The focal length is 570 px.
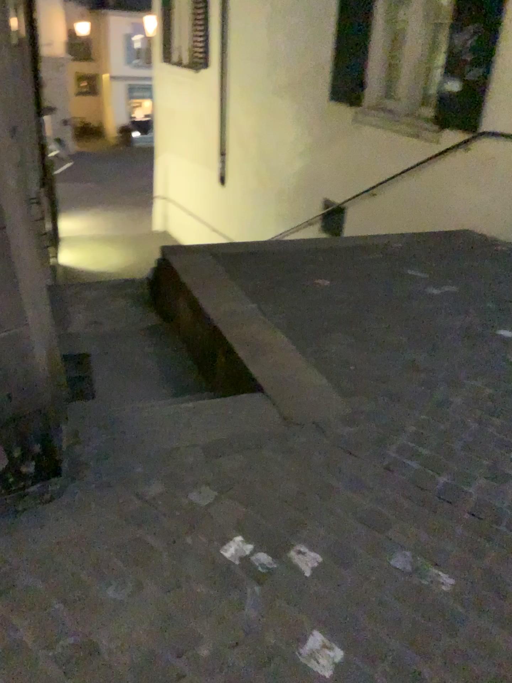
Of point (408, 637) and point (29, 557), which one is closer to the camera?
point (408, 637)

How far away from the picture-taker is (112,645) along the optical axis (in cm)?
136

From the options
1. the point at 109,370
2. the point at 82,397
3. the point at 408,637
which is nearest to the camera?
the point at 408,637

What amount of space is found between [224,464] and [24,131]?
142cm

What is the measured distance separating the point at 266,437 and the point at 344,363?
754 millimetres

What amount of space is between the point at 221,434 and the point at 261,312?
1249 mm

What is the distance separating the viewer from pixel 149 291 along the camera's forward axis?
4.83 m

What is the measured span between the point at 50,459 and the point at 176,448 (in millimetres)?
468

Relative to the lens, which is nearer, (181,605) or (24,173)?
(181,605)

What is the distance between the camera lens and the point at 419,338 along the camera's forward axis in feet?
10.3

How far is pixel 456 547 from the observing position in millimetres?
1770

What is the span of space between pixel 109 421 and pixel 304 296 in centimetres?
172

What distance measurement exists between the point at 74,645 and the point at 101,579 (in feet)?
0.70

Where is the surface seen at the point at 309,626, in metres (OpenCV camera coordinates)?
(0.14, 0.76, 1.47)

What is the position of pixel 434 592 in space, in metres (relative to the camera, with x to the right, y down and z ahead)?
(0.51, 0.73, 1.60)

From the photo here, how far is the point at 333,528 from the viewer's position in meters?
1.82

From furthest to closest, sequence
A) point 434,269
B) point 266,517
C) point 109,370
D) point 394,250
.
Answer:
point 394,250 > point 434,269 > point 109,370 > point 266,517

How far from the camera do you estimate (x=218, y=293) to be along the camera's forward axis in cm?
366

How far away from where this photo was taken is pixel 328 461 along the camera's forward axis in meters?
2.14

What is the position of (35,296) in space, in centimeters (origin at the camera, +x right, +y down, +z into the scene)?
(-69, -12, 177)

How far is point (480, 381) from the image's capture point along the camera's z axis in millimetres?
2730

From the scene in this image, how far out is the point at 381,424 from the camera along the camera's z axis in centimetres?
238
